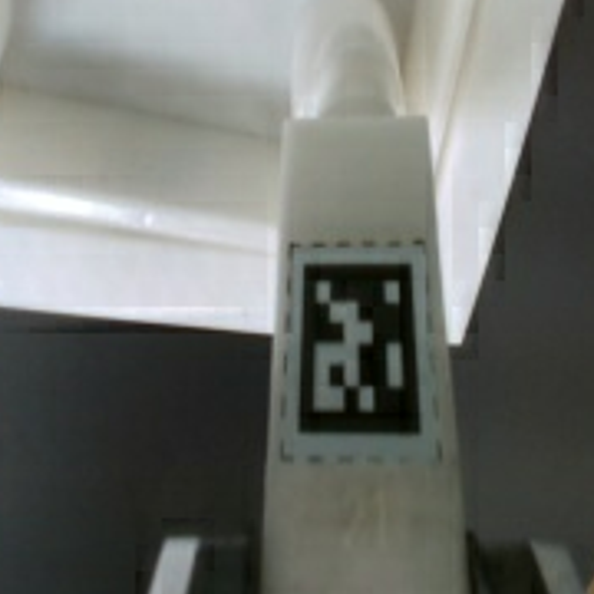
If I'm looking through this camera, how far away is the point at (61,305)? 17.1cm.
Which one is less deep in the scene, the point at (136,493) or the point at (466,239)? The point at (466,239).
Could you estimate how much farther the point at (54,476) is from the camera than the point at (150,348)? 3.6cm.
Would you say the point at (183,133) sits under 8cm away from the camera? Reply YES or NO. NO.
Say whether the point at (513,338) is located less than 10cm from the camera that shot this. Reply YES or NO. NO.
